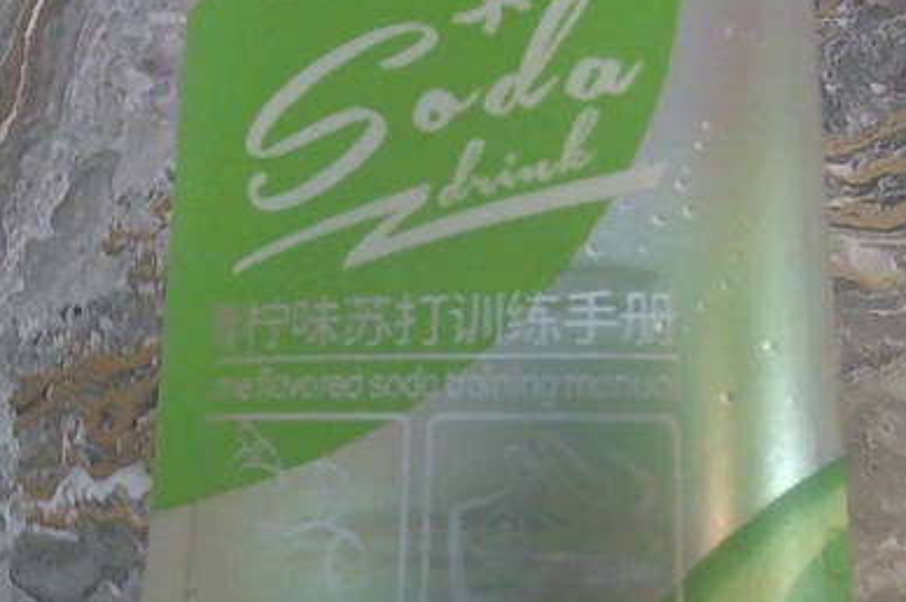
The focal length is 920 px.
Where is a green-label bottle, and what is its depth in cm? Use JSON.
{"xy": [496, 353], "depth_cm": 6.2}
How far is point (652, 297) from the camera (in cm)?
6.2
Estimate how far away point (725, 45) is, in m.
0.065
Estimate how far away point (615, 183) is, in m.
0.063
